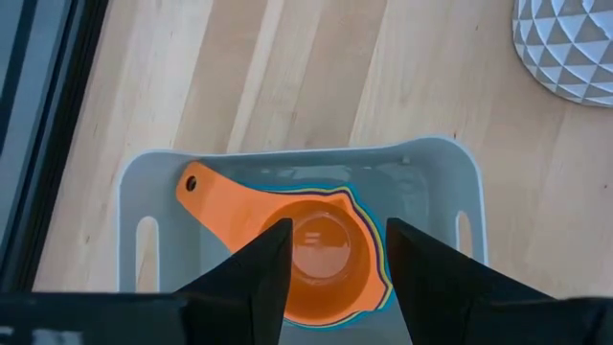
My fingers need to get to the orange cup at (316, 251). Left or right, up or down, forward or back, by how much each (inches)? 0.2 inches to the left / 1.8 inches down / 2.1 inches forward
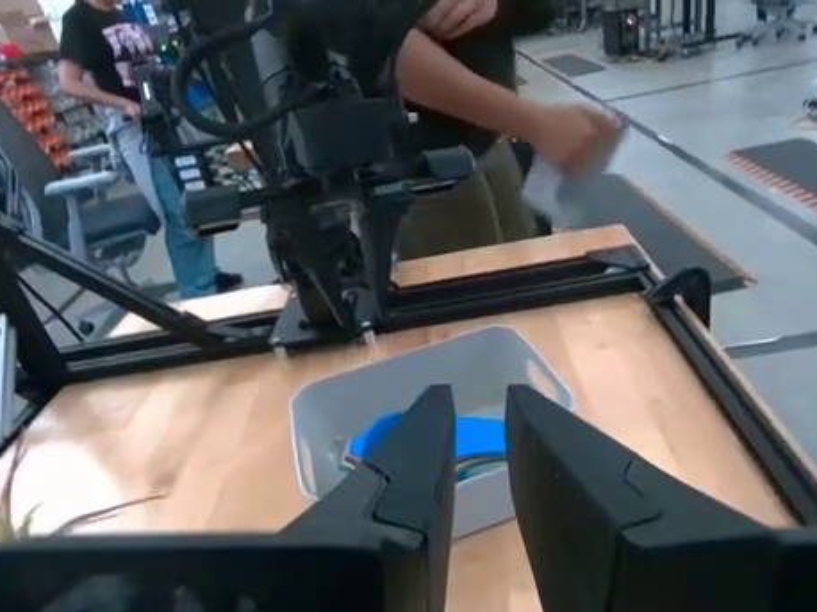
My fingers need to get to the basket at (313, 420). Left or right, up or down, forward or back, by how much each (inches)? 4.1 inches to the left / 7.4 inches down / 12.5 inches forward
